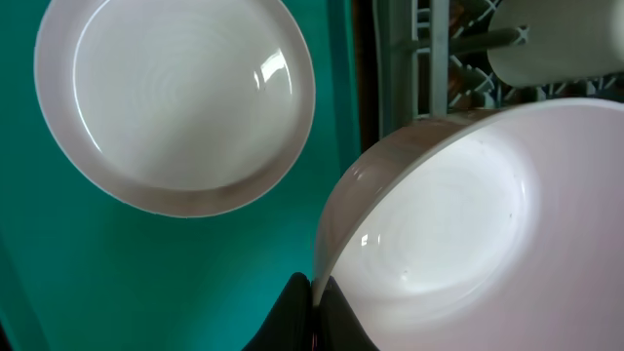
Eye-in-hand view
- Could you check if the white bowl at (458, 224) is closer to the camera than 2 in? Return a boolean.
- false
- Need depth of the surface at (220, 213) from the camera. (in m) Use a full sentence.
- Along the camera's viewing axis, the surface at (220, 213) is 0.250 m out.
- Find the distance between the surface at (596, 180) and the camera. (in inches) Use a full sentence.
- Seen from the camera, the surface at (596, 180) lies at a depth of 4.3 in.
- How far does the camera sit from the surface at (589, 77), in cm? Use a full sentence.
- Looking through the camera, the surface at (589, 77) is about 20.3 cm away.
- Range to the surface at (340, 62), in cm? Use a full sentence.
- In camera coordinates, the surface at (340, 62) has a depth of 24.8 cm.
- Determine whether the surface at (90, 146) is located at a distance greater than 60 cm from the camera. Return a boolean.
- false
